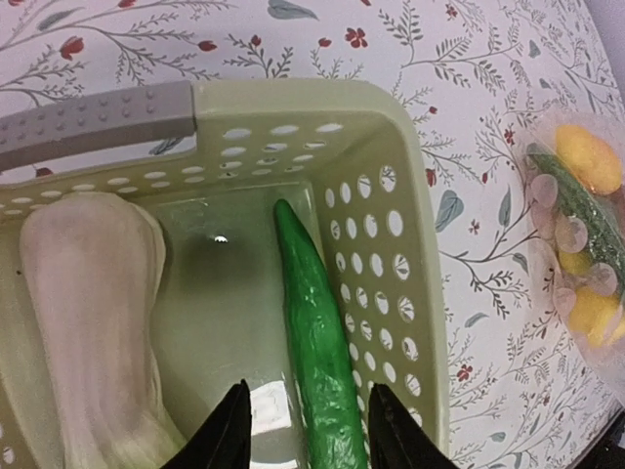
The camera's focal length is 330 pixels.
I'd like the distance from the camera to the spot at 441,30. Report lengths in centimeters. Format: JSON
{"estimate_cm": 21.0}
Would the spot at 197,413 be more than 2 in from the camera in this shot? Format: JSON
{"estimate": true}
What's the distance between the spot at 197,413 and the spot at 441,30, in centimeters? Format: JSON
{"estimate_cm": 29.9}
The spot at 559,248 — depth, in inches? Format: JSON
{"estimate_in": 8.4}
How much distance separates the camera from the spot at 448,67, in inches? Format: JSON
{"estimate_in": 8.2}
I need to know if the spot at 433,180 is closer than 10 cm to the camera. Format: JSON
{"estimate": false}
